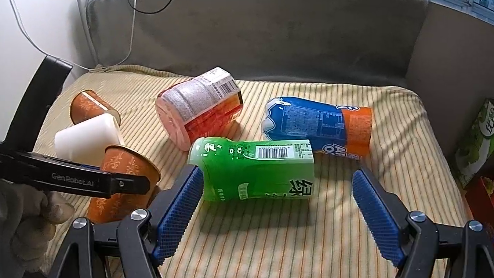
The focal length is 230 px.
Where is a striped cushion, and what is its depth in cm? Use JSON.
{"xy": [261, 275], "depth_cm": 15.5}
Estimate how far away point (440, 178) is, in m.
0.223
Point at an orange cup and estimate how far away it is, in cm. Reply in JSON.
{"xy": [120, 159], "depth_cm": 17.4}
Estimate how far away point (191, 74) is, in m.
0.471
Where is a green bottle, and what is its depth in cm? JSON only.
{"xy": [239, 169], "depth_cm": 19.0}
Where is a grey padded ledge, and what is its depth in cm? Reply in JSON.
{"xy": [271, 25], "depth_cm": 40.4}
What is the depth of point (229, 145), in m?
0.204
